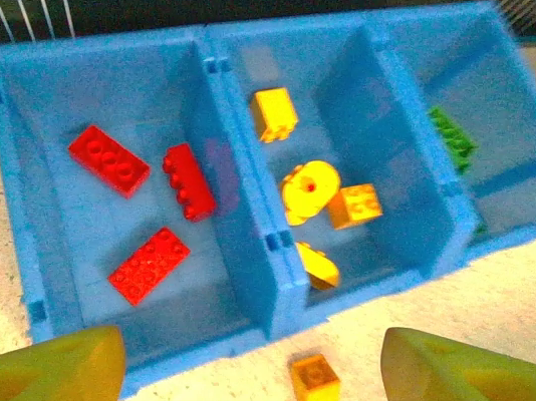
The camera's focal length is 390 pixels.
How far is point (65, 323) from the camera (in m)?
0.25
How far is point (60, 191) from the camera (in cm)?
33.7
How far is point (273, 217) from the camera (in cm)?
25.8
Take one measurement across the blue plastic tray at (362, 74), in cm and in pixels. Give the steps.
Actual size ≈ 23.9 cm
Opposite edges: (256, 21), (314, 323)
Size in pixels = √((314 − 256)² + (323 − 21)²) = 308 px
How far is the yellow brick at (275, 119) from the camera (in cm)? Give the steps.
Actual size ≈ 5.1 cm
Opposite edges: (268, 90), (281, 139)
Size in pixels = √((281 − 268)² + (139 − 90)²) = 51 px
Distance = focal length × actual size / size in pixels = 390 × 5.1 / 51 = 39.0 cm
